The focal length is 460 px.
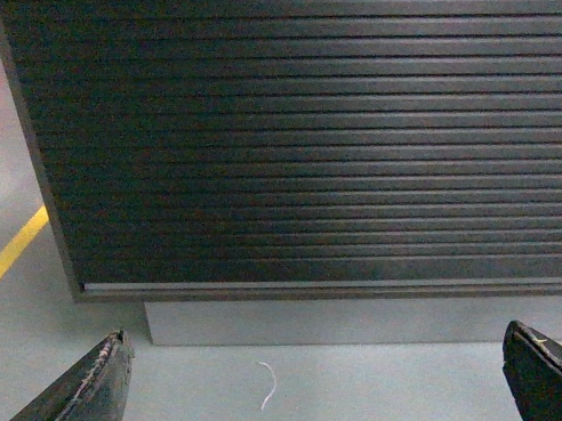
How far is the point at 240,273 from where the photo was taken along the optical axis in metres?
0.714

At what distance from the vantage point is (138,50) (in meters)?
0.566

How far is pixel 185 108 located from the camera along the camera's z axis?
59.7 cm

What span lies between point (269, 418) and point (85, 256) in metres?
0.387

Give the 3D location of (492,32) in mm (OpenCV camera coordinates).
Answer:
(253, -213, 562)

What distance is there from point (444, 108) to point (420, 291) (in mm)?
294

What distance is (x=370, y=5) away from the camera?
0.546m

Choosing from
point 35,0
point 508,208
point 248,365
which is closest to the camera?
point 35,0

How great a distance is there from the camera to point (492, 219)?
67.6 centimetres

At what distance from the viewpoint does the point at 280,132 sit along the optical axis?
2.012 ft

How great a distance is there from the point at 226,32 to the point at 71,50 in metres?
0.192

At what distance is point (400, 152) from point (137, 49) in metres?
0.359

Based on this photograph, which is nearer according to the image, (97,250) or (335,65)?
(335,65)

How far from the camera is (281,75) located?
0.581 m

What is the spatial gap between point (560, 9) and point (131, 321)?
2.826 ft

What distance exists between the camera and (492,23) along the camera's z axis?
55.7cm

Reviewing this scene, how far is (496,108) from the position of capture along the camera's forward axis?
23.74 inches

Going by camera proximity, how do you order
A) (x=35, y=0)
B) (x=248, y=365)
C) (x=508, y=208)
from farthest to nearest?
(x=248, y=365), (x=508, y=208), (x=35, y=0)

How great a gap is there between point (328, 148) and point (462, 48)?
20.1 cm

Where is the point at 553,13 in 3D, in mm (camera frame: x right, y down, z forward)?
(318, -231, 551)

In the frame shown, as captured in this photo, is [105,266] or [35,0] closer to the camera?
[35,0]

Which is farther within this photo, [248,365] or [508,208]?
[248,365]

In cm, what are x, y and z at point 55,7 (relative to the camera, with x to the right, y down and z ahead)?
(-26.3, -23.7, 54.3)
